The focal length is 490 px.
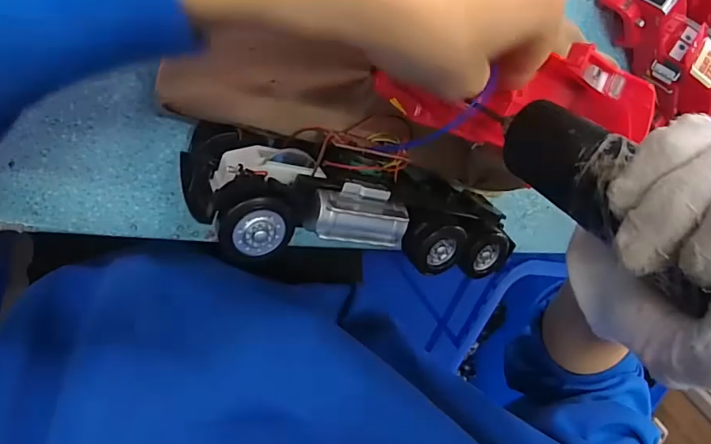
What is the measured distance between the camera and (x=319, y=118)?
0.797 ft

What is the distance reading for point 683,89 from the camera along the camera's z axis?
1.037ft

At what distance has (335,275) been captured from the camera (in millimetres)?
360

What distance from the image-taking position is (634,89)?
0.214 metres

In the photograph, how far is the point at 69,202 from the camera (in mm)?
233

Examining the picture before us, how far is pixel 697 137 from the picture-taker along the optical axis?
12.0 cm

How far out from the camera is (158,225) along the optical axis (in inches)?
10.40

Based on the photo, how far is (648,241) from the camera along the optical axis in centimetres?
12.1
